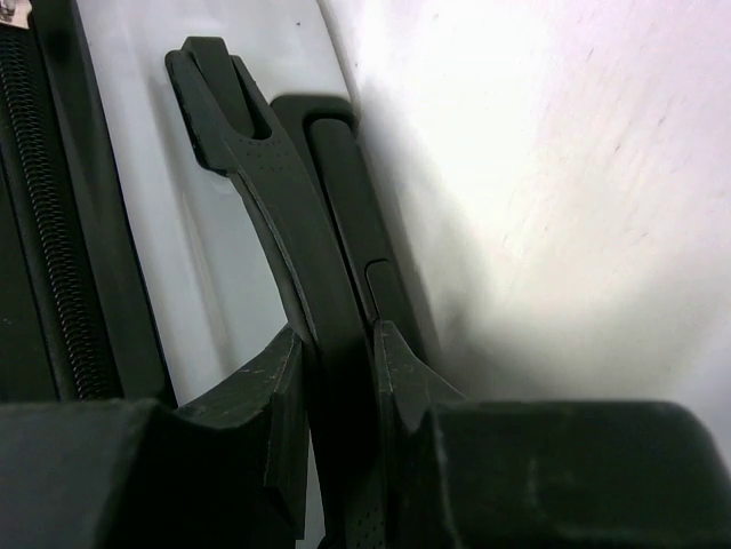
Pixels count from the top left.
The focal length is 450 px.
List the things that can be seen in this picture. There are dark gripper jaws, a long black handle-like piece, a black recessed fitting, a black item with a ridged zipper-like strip, and whitish surfaces.
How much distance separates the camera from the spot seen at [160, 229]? 13.6 cm
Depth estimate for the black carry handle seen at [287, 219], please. 12.4 cm
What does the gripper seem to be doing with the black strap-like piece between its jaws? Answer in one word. Grasping
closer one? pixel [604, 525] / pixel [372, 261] Pixel [604, 525]
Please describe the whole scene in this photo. Two dark gripper jaws reach in from the bottom of the view and close around a long black handle-like piece. Behind it are pale, whitish surfaces, with a black recessed fitting next to the handle. A black item with a zipper-like ridged strip runs along the left side.
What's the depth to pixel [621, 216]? 10.9 cm
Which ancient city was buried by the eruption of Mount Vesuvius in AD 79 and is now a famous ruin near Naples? Pompeii
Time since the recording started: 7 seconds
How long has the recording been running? The recording has been running for 7 seconds.
